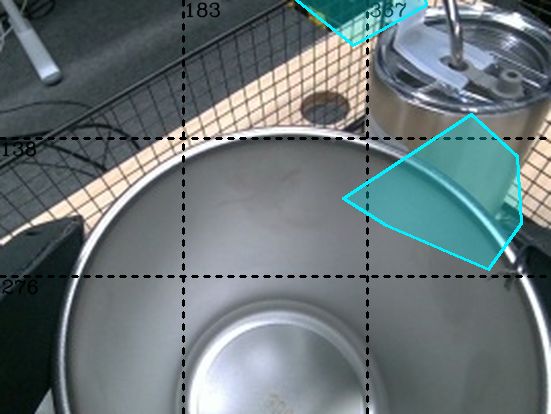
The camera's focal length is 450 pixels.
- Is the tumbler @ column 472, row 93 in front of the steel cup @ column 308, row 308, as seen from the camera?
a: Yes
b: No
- b
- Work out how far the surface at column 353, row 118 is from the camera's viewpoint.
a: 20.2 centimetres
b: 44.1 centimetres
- b
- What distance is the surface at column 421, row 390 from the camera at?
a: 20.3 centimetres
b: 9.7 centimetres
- b
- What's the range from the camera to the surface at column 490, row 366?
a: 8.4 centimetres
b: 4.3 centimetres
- a
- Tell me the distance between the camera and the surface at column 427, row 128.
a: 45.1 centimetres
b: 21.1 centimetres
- b
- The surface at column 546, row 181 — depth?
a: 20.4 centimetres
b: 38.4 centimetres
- b
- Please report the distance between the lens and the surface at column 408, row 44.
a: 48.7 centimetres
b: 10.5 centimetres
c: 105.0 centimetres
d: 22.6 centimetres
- d
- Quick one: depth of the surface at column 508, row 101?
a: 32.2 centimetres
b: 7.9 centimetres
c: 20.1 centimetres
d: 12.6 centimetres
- c
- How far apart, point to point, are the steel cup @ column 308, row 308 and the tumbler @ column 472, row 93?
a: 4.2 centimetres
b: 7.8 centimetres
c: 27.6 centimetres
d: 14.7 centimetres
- d
